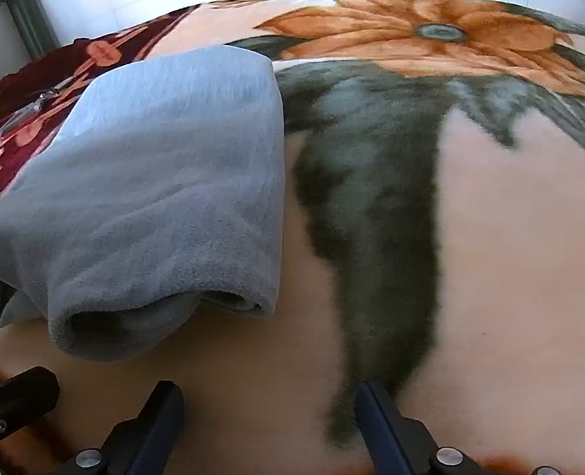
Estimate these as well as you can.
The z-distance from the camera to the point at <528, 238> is 13.1 cm.
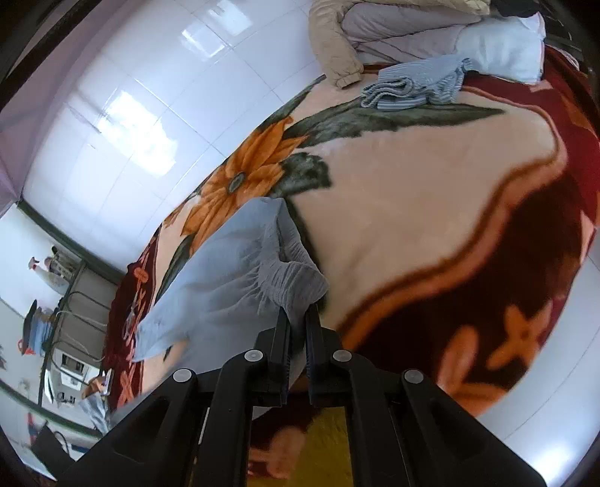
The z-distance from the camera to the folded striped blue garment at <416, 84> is 25.8 cm.
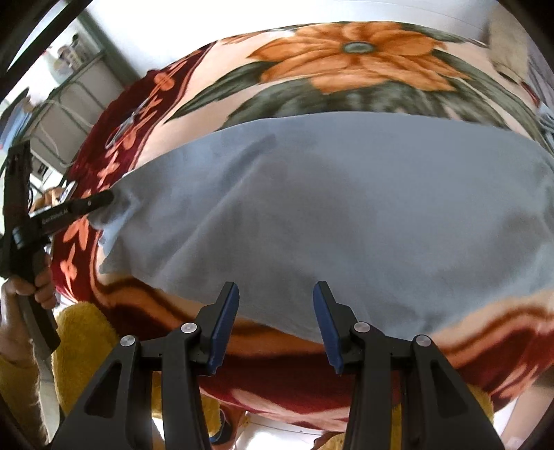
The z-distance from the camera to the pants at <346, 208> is 15.7 cm.
